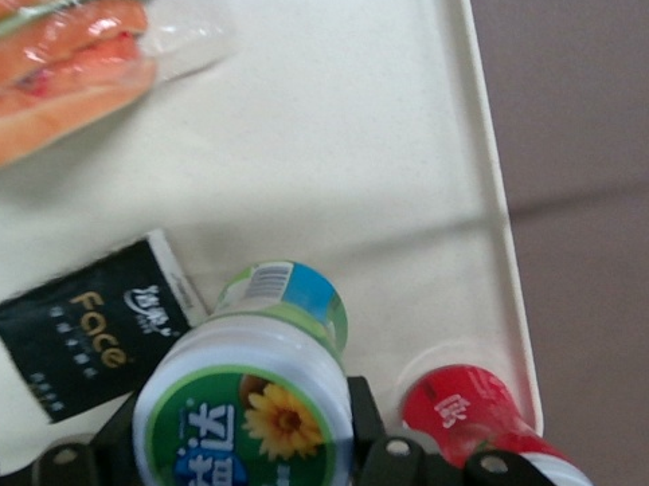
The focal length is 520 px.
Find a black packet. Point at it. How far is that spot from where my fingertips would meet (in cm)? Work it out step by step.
Where the fingertips would meet: pixel (256, 397), depth ≈ 15.5 cm
Black packet: pixel (89, 326), depth ≈ 19.9 cm
Forward = object depth - fingertip depth = 19.9 - 15.5 = 4.4 cm
Right of the fingertips ≈ -6.8 cm
Down from the fingertips ≈ -1.2 cm
Distance = √(forward² + right² + down²) = √(4.4² + (-6.8)² + (-1.2)²) = 8.2 cm
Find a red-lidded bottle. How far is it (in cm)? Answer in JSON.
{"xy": [465, 414], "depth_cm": 20.2}
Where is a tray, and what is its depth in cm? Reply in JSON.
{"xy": [351, 138], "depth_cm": 21.4}
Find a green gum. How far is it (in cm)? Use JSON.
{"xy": [243, 427], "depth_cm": 12.1}
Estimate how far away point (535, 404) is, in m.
0.232
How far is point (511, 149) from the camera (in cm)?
21.6
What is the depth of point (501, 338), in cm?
22.8
